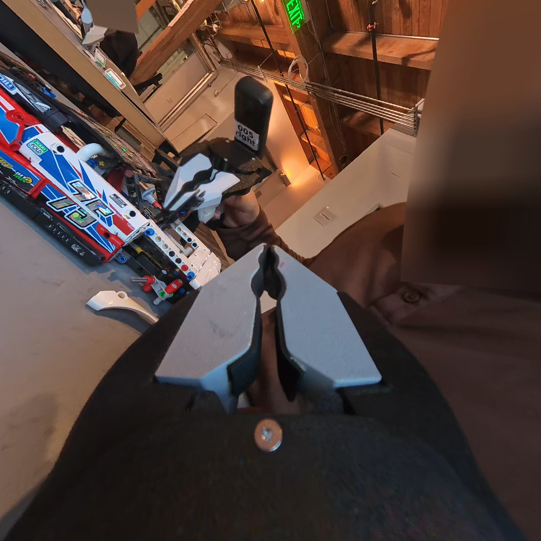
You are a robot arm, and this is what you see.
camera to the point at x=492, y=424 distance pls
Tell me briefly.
165 mm from the camera.
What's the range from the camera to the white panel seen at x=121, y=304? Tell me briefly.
Estimated at 166 mm.
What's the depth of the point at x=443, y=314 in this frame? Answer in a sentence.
The camera is 228 mm from the point at x=443, y=314.
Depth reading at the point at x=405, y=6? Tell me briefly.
Roughly 2547 mm.
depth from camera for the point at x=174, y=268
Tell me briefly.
228 mm.
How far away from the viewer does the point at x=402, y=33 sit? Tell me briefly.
About 2781 mm from the camera.
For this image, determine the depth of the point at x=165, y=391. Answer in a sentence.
It's roughly 62 mm from the lens.
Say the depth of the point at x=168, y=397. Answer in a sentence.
The point at x=168, y=397 sits about 60 mm away.
